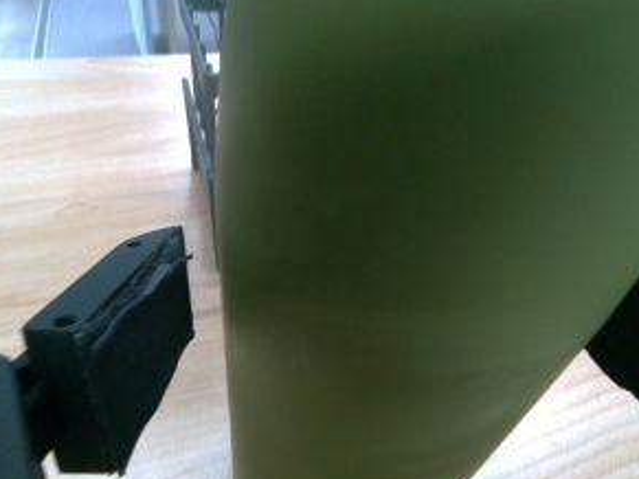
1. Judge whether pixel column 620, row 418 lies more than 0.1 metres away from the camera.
yes
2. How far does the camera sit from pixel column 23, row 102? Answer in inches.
around 13 inches
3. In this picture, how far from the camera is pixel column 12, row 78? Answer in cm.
around 36 centimetres
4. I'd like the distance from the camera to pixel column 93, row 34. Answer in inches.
around 76 inches
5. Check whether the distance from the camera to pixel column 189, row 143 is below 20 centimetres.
no
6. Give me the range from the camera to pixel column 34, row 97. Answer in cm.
around 34 centimetres
